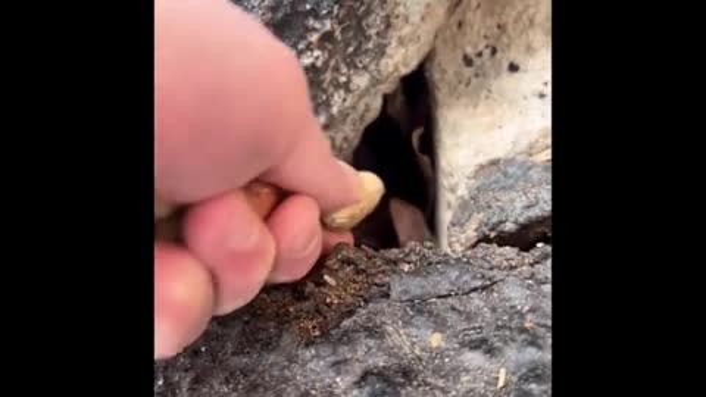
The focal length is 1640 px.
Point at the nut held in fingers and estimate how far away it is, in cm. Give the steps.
Pixel: (359, 208)
Opposite edges: (333, 230), (380, 180)
Size in the image = √((380 − 333)² + (230 − 180)²) = 69 px
True size ≈ 2.5 cm
Depth = focal length × true size ÷ size in the image = 1640 × 2.5 ÷ 69 = 59.4 cm
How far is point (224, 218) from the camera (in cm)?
52.1
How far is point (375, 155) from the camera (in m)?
0.742
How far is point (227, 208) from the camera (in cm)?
52.3
